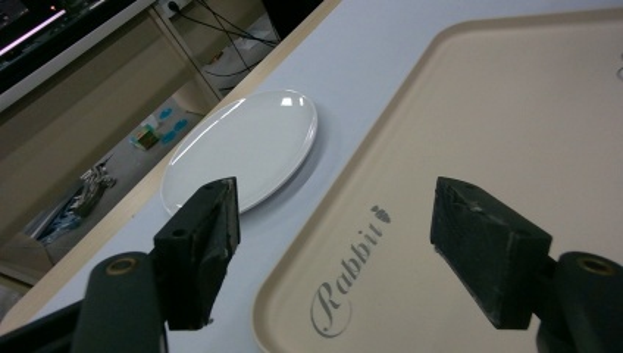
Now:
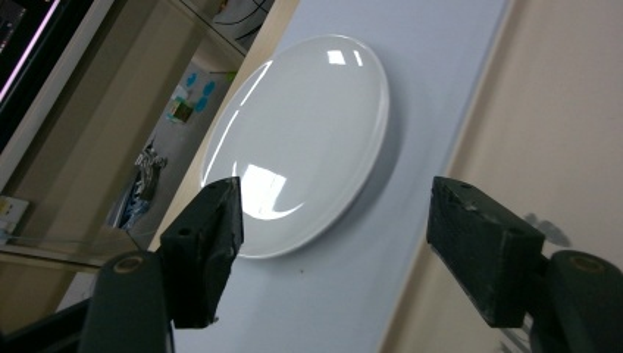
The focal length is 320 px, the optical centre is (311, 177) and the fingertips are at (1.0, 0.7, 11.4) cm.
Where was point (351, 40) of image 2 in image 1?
[300, 92]
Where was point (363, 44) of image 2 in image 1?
[306, 96]
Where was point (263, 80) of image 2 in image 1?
[235, 110]
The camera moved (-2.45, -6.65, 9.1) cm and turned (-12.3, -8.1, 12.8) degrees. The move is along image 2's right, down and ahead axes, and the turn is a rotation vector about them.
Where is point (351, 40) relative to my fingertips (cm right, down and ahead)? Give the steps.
Same point in image 1: (300, 92)
Lens distortion: small
Without the rotation = (300, 92) rotated by (12.3, 8.1, -12.8) degrees = (318, 13)
Shift in x = 318 - 351 = -33 px
Pixels from centre = 318 - 311 = 7 px
Depth = (focal length * move right - pixels from centre * move ahead) / shift = (320 * (-2.45) - 7 * 9.1) / (-33) = (-784 - 63.7) / (-33) = -847.7 / (-33) = 25.7 cm
Right of the camera = (x - centre x) * depth / focal length = (351 - 311) * 25.7 / 320 = 3.2 cm
Down from the camera = (y - centre y) * depth / focal length = (40 - 177) * 25.7 / 320 = -11.0 cm
Offset = (right, down, depth) - fingertips = (3.2, -11.0, 25.7) - (1.0, 0.7, 11.4) = (2.2, -11.7, 14.3) cm
If I closed now, would that point be between the fingertips? no
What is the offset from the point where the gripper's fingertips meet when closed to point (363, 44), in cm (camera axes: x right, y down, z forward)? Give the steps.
Same point in image 1: (306, 96)
Lens distortion: small
Without the rotation = (306, 96) rotated by (12.3, 8.1, -12.8) degrees = (325, 16)
Shift in x = 325 - 363 = -38 px
Pixels from centre = 325 - 311 = 14 px
Depth = (focal length * move right - pixels from centre * move ahead) / shift = (320 * (-2.45) - 14 * 9.1) / (-38) = (-784 - 127.4) / (-38) = -911.4 / (-38) = 24.0 cm
Right of the camera = (x - centre x) * depth / focal length = (363 - 311) * 24.0 / 320 = 3.9 cm
Down from the camera = (y - centre y) * depth / focal length = (44 - 177) * 24.0 / 320 = -10.0 cm
Offset = (right, down, depth) - fingertips = (3.9, -10.0, 24.0) - (1.0, 0.7, 11.4) = (2.9, -10.7, 12.6) cm
If I closed now, would that point be between the fingertips? no
